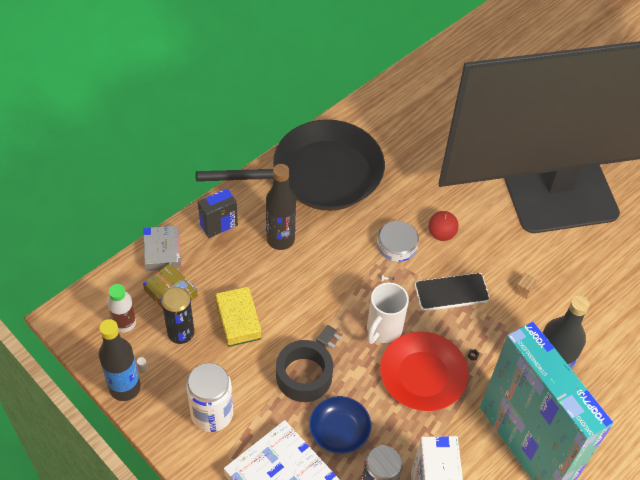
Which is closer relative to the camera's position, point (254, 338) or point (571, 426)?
point (571, 426)

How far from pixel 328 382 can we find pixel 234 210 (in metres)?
0.422

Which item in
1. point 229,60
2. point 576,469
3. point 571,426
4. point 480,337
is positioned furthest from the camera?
point 229,60

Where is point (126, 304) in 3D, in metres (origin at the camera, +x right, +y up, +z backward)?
(-0.366, -0.122, -1.964)

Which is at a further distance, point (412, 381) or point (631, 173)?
point (631, 173)

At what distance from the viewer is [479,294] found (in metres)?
2.100

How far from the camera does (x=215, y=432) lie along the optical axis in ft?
6.307

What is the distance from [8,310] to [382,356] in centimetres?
131.8

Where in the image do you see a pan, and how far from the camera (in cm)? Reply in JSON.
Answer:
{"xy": [321, 164], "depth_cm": 227.7}

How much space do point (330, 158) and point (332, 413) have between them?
60.9 cm

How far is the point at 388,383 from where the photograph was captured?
1973 millimetres

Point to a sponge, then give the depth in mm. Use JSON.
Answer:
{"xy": [238, 316], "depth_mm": 2020}

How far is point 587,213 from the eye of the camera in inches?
87.44

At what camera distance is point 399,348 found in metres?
2.019

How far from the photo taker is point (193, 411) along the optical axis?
187.1 centimetres

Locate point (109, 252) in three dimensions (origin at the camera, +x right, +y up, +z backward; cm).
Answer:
(-60.7, -3.6, -299.7)

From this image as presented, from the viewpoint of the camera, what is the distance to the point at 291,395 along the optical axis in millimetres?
1951

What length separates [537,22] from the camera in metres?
2.553

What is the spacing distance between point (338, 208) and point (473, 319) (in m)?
0.367
